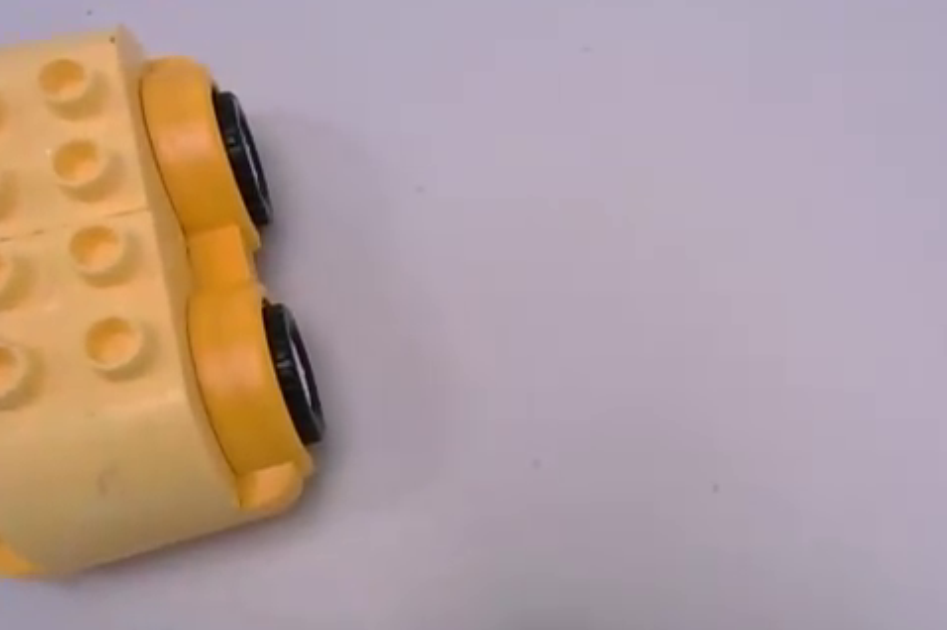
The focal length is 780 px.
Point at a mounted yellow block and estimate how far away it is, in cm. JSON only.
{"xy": [125, 407], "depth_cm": 11.2}
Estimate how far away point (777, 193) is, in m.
0.182
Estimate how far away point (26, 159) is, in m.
0.123
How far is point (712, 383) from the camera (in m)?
0.165
